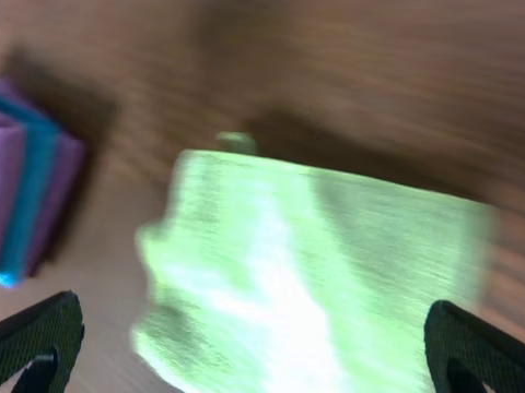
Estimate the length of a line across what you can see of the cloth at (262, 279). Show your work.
Actual size ≈ 17.2 cm
Opposite edges: (147, 264), (470, 307)
Size in pixels = √((470 - 147)² + (307 - 264)²) = 326 px
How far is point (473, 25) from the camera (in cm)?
17.6
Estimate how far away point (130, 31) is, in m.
0.27
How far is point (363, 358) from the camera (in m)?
0.16
